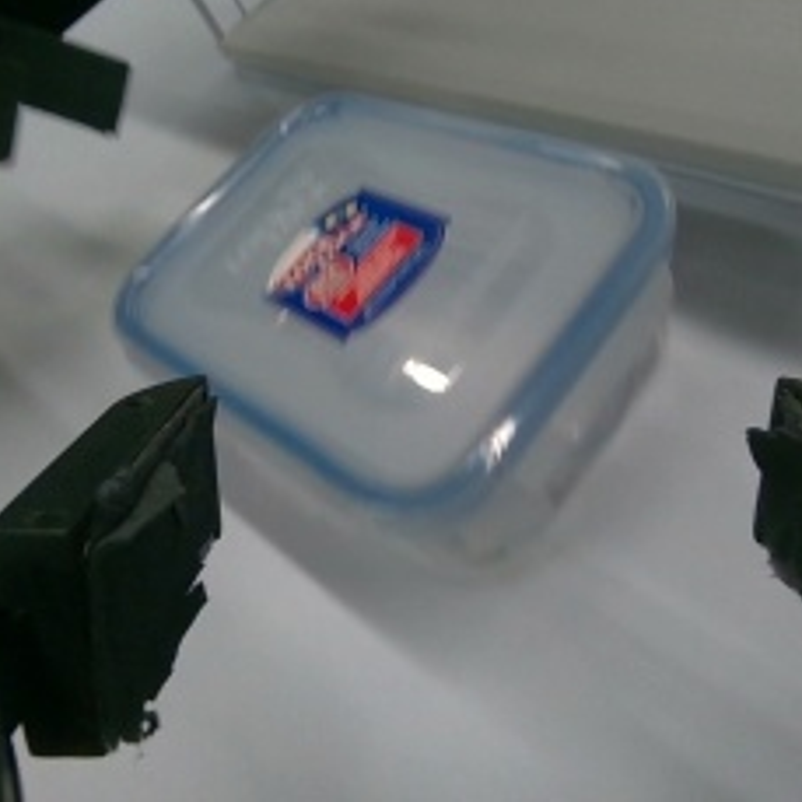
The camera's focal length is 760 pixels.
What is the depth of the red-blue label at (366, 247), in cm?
17.1
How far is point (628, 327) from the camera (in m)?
0.150
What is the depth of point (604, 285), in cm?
14.4
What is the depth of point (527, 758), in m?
0.151
